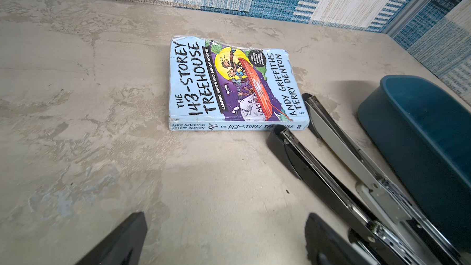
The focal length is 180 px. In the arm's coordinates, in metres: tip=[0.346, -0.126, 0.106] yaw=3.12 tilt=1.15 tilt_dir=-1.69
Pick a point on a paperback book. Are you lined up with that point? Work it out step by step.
Paperback book: pixel (232, 84)
Going straight down, the gripper lands at: (201, 244)
Error right in the image ≈ 0.029 m
Error up in the image ≈ 0.178 m
Image right, in the arm's axes = (cos(yaw), sin(yaw)) = (cos(3.12), sin(3.12)) = (-1.000, 0.022)
Image up, in the arm's axes = (-sin(yaw), cos(yaw)) = (-0.022, -1.000)
Move = error right · image right + error up · image up = 0.029 · (-1.000, 0.022) + 0.178 · (-0.022, -1.000) = (-0.033, -0.177) m
Goal = tip + move = (0.346, -0.126) + (-0.033, -0.177) = (0.313, -0.303) m
Distance to move = √((-0.033)² + (-0.177)²) = 0.180 m
Lined up (within 0.02 m)? 0.180 ≥ 0.02, so no
